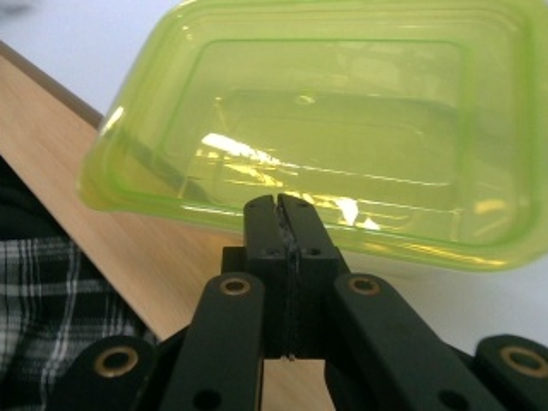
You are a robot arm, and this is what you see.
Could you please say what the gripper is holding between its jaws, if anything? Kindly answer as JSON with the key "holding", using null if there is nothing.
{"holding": null}
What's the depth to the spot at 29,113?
Looks like 26.2 cm.
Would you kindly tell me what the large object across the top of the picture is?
It is a translucent yellow-green plastic container.
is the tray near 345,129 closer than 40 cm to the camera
yes
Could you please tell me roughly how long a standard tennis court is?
About 24 metres (78 feet)
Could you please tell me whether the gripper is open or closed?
The gripper is closed.
